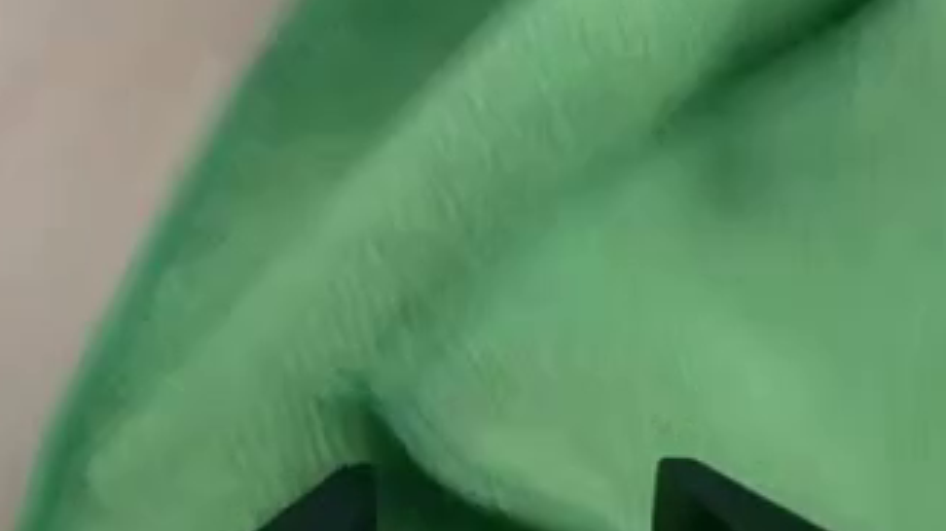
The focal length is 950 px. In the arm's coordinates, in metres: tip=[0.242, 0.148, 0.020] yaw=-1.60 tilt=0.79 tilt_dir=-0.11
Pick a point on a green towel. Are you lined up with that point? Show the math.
Green towel: pixel (640, 199)
Where the gripper would land if lowered straight down: (502, 515)
Gap right in the image ≈ 0.025 m
Gap up in the image ≈ 0.052 m
Image right, in the arm's axes = (cos(yaw), sin(yaw)) = (cos(-1.60), sin(-1.60)) = (-0.029, -1.000)
Image up, in the arm's axes = (-sin(yaw), cos(yaw)) = (1.000, -0.029)
Move = gap right × image right + gap up × image up = 0.025 × (-0.029, -1.000) + 0.052 × (1.000, -0.029) = (0.051, -0.027) m
New position = tip + move = (0.242, 0.148) + (0.051, -0.027) = (0.293, 0.121) m
Length of the move = √(0.051² + (-0.027)²) = 0.058 m
Lined up (within 0.02 m)? 0.058 ≥ 0.02, so no
